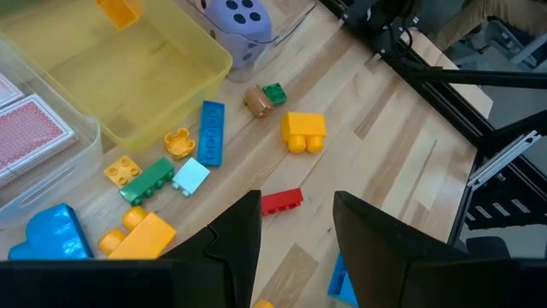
> how far forward must the claw go to be level with the small red plastic block at (280,201)
In centimetres, please. Roughly is fine.
23 cm or so.
